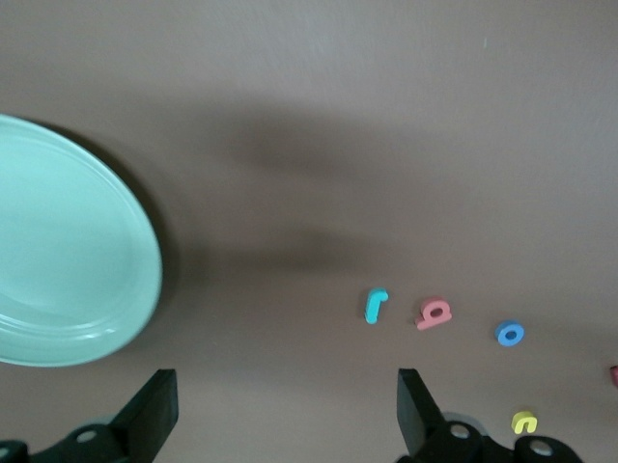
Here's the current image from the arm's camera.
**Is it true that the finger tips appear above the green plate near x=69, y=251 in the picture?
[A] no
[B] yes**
[A]

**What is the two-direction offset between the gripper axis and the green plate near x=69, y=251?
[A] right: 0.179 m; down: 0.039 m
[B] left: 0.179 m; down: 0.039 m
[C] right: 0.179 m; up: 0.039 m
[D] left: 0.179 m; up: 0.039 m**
[D]

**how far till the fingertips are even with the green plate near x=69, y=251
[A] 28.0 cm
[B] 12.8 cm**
[B]

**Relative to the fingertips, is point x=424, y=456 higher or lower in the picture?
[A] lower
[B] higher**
[A]

